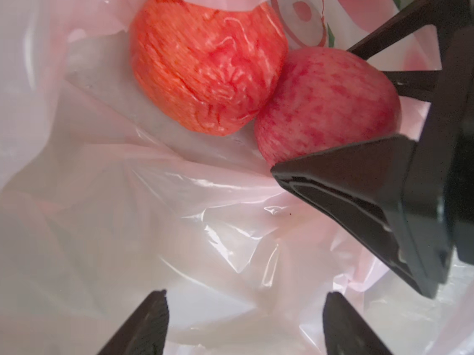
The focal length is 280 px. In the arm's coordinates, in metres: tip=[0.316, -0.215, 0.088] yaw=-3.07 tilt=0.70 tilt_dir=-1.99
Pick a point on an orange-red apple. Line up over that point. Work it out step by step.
Orange-red apple: at (203, 60)
Spot straight below the gripper: (203, 249)
Gap right in the image ≈ -0.014 m
Gap up in the image ≈ 0.080 m
Image right, in the arm's axes = (cos(yaw), sin(yaw)) = (cos(-3.07), sin(-3.07)) = (-0.997, -0.072)
Image up, in the arm's axes = (-sin(yaw), cos(yaw)) = (0.072, -0.997)
Move = gap right * image right + gap up * image up = -0.014 * (-0.997, -0.072) + 0.080 * (0.072, -0.997) = (0.020, -0.079) m
Goal = tip + move = (0.316, -0.215) + (0.020, -0.079) = (0.336, -0.294) m
Length of the move = sqrt(0.020^2 + (-0.079)^2) = 0.081 m
Lined up before moving (within 0.02 m)? 0.081 >= 0.02, so no
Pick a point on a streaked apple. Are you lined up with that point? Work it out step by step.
Streaked apple: at (328, 95)
Spot straight below the gripper: (203, 249)
Gap right in the image ≈ 0.040 m
Gap up in the image ≈ 0.071 m
Image right, in the arm's axes = (cos(yaw), sin(yaw)) = (cos(-3.07), sin(-3.07)) = (-0.997, -0.072)
Image up, in the arm's axes = (-sin(yaw), cos(yaw)) = (0.072, -0.997)
Move = gap right * image right + gap up * image up = 0.040 * (-0.997, -0.072) + 0.071 * (0.072, -0.997) = (-0.035, -0.074) m
Goal = tip + move = (0.316, -0.215) + (-0.035, -0.074) = (0.281, -0.289) m
Length of the move = sqrt((-0.035)^2 + (-0.074)^2) = 0.082 m
Lined up (within 0.02 m)? 0.082 >= 0.02, so no
